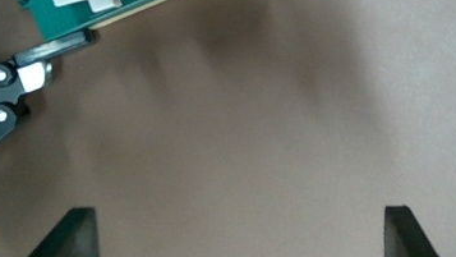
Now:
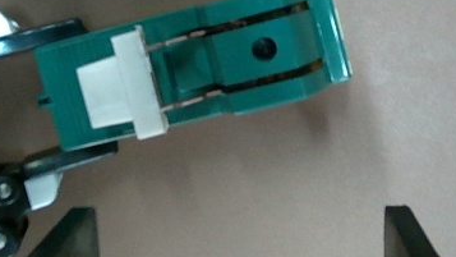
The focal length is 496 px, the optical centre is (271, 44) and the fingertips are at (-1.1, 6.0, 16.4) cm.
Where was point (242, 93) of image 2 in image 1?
out of view
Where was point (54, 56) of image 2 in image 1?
out of view
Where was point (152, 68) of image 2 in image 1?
out of view
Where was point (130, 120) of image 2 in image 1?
out of view
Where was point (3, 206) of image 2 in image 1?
[1, 87]
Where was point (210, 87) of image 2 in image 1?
out of view
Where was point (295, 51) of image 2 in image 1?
out of view
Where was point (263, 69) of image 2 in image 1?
out of view
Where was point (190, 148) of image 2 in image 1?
[156, 37]
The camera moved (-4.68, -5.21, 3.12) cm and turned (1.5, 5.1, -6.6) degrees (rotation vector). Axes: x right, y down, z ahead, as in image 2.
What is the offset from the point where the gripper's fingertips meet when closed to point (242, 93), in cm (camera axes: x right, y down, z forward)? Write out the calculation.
Match in image 1: out of view, so can't triangulate
Depth ≈ 17.5 cm
Right of the camera = (x - centre x) · depth / focal length = (242 - 271) · 17.5 / 496 = -1.0 cm
Down from the camera = (y - centre y) · depth / focal length = (93 - 44) · 17.5 / 496 = 1.7 cm
Offset = (right, down, depth) - fingertips = (-1.0, 1.7, 17.5) - (-1.1, 6.0, 16.4) = (0.1, -4.3, 1.1) cm
Would the fingertips close on that exact spot? no
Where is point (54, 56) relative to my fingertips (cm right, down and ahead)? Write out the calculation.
Match in image 1: out of view, so can't triangulate
Depth ≈ 19.4 cm
Right of the camera = (x - centre x) · depth / focal length = (54 - 271) · 19.4 / 496 = -8.5 cm
Down from the camera = (y - centre y) · depth / focal length = (56 - 44) · 19.4 / 496 = 0.5 cm
Offset = (right, down, depth) - fingertips = (-8.5, 0.5, 19.4) - (-1.1, 6.0, 16.4) = (-7.4, -5.5, 3.0) cm
Would the fingertips close on that exact spot? no
